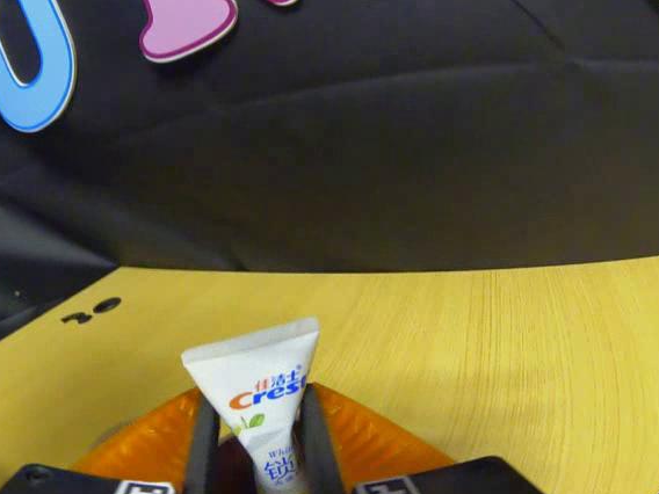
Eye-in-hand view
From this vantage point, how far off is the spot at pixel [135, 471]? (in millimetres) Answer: 71mm
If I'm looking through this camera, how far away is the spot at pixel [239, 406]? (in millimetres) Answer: 112mm
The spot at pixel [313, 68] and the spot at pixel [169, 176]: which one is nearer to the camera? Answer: the spot at pixel [313, 68]
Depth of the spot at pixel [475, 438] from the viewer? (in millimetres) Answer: 197mm
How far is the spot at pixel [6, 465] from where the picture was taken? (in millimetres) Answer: 194mm
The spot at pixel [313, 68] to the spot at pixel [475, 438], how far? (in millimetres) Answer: 340mm
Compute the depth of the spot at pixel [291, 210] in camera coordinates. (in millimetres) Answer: 410mm
